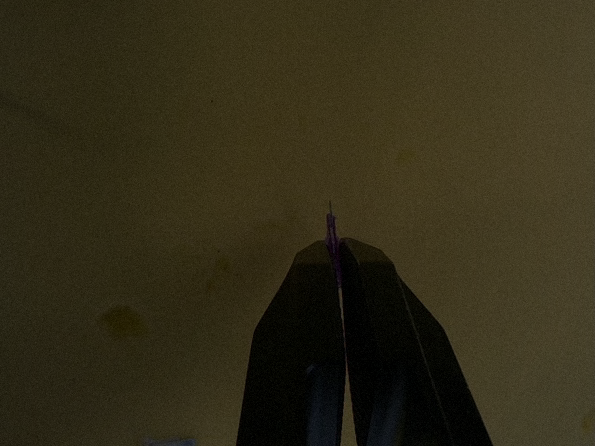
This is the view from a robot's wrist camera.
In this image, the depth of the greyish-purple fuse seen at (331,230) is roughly 10.6 centimeters.
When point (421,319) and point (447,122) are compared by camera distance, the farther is point (447,122).
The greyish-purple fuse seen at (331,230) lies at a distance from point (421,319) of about 4.2 centimeters.
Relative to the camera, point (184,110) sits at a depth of 9.7 centimeters.
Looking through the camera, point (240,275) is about 11.9 centimeters away.
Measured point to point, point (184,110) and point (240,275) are 5.4 centimeters apart.
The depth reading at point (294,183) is 11.5 centimeters.
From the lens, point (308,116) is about 10.9 centimeters away.
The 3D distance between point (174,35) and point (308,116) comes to 4.2 centimeters.
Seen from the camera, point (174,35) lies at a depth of 9.1 centimeters.
